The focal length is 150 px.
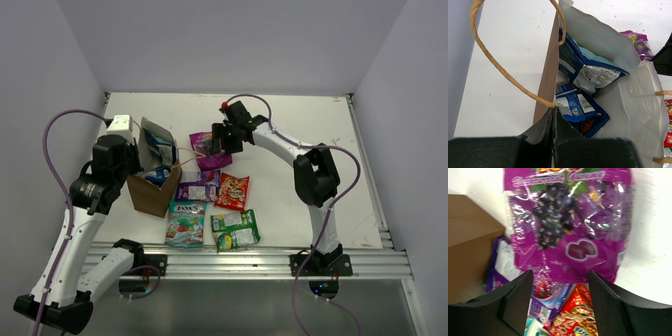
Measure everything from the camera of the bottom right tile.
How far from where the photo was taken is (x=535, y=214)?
163 mm

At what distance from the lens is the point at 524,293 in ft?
0.370

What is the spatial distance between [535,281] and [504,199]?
0.474 feet

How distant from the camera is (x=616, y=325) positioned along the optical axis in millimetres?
73

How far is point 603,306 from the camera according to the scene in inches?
3.71

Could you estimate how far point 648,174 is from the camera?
15.2 cm

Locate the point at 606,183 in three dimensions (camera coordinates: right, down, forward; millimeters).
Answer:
(38, -57, 121)

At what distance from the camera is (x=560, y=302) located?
231 millimetres

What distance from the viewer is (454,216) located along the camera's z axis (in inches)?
8.82

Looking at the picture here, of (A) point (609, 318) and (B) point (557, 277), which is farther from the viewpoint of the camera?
(B) point (557, 277)

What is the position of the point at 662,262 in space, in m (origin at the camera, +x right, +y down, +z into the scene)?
(0.123, 0.012, 0.172)

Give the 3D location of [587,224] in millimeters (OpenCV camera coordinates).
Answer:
(26, -26, 139)

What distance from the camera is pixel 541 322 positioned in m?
0.270

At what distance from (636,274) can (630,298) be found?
0.132 metres

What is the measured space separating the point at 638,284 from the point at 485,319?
0.631 ft

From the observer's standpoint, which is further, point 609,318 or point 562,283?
point 562,283

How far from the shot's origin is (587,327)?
0.751 ft

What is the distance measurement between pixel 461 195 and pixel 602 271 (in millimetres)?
289

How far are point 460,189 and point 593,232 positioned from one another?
28.2 centimetres

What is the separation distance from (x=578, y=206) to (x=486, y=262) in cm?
20.7

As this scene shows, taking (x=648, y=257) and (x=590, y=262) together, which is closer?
(x=590, y=262)

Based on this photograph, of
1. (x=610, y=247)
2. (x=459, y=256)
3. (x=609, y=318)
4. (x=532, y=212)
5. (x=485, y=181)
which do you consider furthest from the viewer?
(x=485, y=181)

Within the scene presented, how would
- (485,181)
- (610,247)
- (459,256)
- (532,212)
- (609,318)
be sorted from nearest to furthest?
(609,318) → (610,247) → (532,212) → (459,256) → (485,181)
